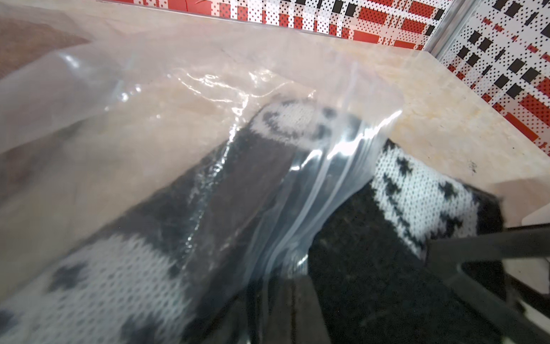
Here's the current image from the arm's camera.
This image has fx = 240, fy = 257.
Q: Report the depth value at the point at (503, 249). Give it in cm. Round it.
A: 10 cm
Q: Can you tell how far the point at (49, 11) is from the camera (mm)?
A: 276 mm
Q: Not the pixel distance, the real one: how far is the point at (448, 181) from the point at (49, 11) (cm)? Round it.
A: 43 cm
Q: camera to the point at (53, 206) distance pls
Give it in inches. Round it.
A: 6 in
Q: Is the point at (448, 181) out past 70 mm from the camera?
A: yes
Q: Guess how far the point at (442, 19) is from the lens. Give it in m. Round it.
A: 0.53 m
